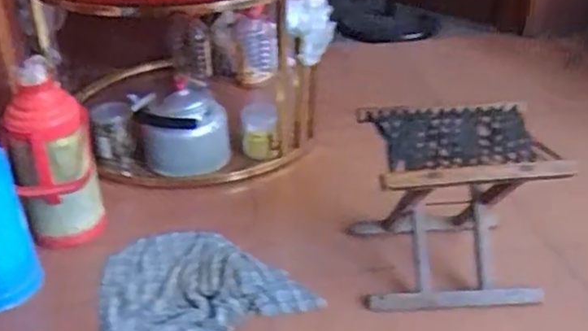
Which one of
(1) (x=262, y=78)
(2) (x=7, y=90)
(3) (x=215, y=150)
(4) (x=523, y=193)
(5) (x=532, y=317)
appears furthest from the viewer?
(1) (x=262, y=78)

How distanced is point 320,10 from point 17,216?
0.724m

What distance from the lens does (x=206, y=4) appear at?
124.6 cm

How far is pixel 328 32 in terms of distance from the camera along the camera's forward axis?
54.38 inches

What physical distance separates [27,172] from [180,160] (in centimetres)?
49.1

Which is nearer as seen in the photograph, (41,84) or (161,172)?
(41,84)

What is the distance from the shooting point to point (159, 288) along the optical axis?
119.3 centimetres

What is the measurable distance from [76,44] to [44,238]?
34.14 inches

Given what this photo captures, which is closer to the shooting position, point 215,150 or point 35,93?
point 35,93

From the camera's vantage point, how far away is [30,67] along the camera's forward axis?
1135 millimetres

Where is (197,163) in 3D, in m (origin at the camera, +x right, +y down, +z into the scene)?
(-0.245, -0.006, 1.600)

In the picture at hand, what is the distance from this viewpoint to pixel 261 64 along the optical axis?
6.042ft

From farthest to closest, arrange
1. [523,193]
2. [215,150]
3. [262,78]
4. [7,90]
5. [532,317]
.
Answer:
[262,78], [215,150], [523,193], [7,90], [532,317]

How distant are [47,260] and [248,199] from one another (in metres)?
0.451

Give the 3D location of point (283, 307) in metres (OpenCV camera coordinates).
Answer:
(-0.019, 0.257, 1.156)

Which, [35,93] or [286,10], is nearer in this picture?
[35,93]

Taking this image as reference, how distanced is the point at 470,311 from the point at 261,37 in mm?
974

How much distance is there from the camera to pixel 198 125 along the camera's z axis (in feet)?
4.721

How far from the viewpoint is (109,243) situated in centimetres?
130.8

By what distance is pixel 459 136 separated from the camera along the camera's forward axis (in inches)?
44.37

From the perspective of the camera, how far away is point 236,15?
1777 mm

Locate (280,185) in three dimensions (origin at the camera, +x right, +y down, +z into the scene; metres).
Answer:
(-0.032, 0.045, 1.478)

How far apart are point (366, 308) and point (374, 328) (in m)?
0.037
